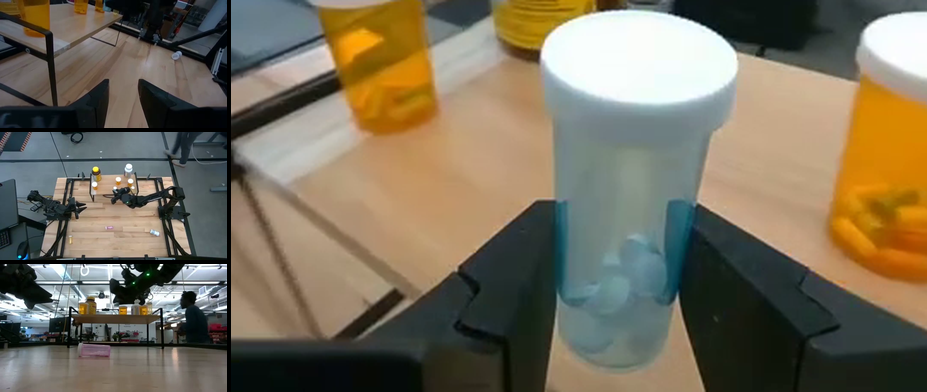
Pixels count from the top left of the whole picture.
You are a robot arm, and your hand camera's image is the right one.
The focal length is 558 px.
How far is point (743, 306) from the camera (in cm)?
7.4
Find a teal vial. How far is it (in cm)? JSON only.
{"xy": [624, 200], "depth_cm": 8.5}
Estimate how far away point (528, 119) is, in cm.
24.4
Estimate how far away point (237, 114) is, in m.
0.517
